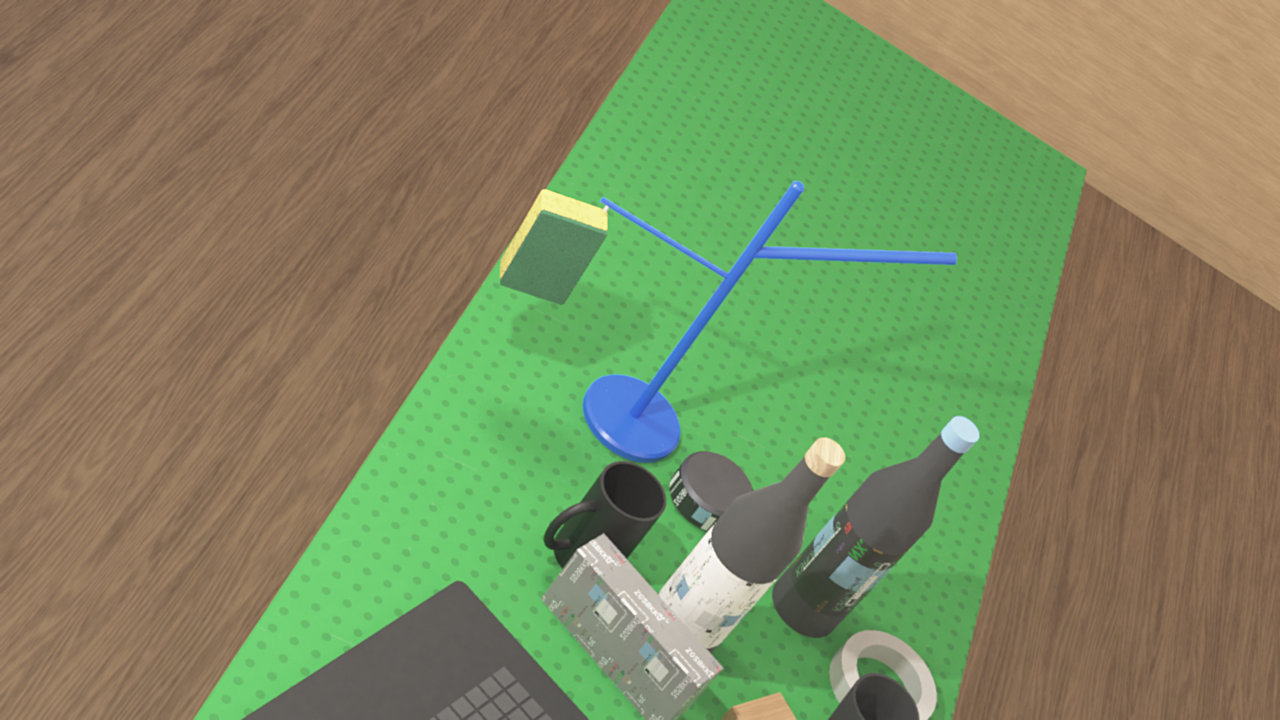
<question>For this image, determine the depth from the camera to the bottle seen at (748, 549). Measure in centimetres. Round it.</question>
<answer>172</answer>
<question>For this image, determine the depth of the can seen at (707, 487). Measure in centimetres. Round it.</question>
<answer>197</answer>
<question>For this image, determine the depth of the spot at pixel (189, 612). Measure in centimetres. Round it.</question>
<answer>273</answer>
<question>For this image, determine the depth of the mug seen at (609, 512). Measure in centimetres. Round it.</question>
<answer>180</answer>
